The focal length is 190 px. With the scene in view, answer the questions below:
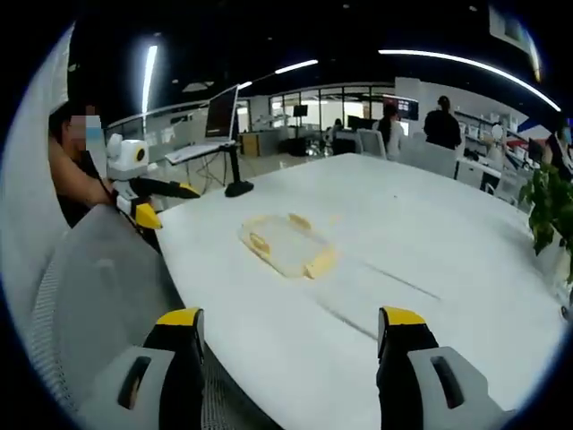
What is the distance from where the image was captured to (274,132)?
4.717 meters

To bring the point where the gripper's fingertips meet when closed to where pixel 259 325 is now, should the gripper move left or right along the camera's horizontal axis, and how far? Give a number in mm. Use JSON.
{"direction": "left", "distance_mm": 49}

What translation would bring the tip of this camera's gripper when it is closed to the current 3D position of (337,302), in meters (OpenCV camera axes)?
(0.053, 0.055, 0.105)

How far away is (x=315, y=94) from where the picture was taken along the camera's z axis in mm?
4850

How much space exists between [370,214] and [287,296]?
303 mm

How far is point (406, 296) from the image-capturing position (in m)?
0.223

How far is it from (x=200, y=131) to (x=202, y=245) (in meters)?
5.549

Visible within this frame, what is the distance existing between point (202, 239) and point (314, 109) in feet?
19.263

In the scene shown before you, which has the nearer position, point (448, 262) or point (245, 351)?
point (245, 351)

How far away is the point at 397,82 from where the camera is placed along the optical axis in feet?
11.680

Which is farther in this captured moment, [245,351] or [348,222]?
[348,222]

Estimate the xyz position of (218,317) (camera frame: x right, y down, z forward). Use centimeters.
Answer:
(-9.3, 12.8, 21.6)

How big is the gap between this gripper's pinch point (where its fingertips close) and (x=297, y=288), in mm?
138

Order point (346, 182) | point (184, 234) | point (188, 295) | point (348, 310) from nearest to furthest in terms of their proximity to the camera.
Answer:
point (348, 310) < point (188, 295) < point (184, 234) < point (346, 182)

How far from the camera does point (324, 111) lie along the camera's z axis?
4969 millimetres

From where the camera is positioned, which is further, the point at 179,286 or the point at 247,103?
the point at 247,103

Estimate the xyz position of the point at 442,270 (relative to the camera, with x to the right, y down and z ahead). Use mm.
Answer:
(273, 90, 247)

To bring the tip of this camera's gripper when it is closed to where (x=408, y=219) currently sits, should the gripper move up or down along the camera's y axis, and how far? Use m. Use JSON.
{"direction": "up", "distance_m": 0.057}

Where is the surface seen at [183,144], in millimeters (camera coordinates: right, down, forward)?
(-3035, -2193, 4543)

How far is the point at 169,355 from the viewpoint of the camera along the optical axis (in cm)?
5.3

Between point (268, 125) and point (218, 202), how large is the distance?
535.4 centimetres

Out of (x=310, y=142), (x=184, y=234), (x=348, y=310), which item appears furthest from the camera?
(x=310, y=142)

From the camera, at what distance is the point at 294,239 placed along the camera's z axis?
36.4cm

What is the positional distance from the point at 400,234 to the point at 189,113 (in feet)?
19.742

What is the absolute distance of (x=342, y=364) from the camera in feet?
0.512

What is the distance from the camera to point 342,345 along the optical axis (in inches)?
6.96

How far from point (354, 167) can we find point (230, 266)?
2.501 feet
